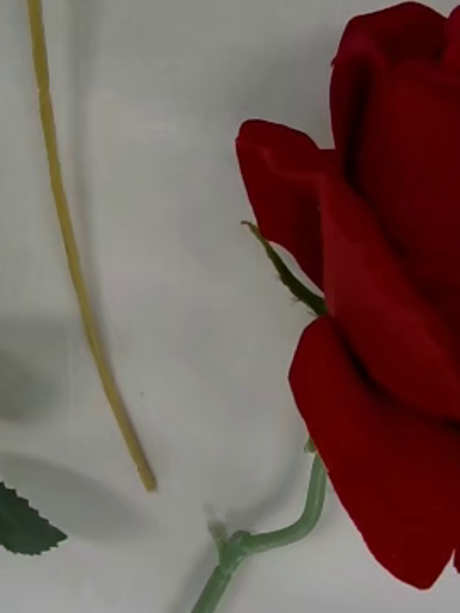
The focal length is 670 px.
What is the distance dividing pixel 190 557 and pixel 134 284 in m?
0.085

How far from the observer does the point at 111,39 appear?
0.145 meters

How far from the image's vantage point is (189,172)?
0.496 feet

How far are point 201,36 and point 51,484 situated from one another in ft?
0.424

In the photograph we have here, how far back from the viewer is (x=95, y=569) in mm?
203

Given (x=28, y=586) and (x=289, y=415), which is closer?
(x=289, y=415)

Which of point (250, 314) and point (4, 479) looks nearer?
point (250, 314)

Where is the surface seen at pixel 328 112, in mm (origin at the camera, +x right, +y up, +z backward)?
(20, 40, -140)

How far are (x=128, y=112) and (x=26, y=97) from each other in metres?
0.024

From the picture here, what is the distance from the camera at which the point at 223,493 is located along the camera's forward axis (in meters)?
0.181

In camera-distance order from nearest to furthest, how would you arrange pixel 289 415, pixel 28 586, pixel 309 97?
pixel 309 97, pixel 289 415, pixel 28 586

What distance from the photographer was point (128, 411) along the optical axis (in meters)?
0.179

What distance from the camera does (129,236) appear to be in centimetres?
16.0

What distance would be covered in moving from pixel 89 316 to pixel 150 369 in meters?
0.021

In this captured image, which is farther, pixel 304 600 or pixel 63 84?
pixel 304 600

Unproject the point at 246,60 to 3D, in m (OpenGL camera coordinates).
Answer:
(0.003, 0.050, -0.140)

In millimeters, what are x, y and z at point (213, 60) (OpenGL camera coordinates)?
(-4, 51, -142)

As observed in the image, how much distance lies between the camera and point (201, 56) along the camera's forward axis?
142 mm

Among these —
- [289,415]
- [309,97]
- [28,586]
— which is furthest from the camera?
[28,586]

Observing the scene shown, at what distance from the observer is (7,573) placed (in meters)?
0.212

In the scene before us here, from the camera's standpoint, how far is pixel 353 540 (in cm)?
17.7

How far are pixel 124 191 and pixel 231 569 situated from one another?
109mm

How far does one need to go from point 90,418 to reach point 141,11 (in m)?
0.102
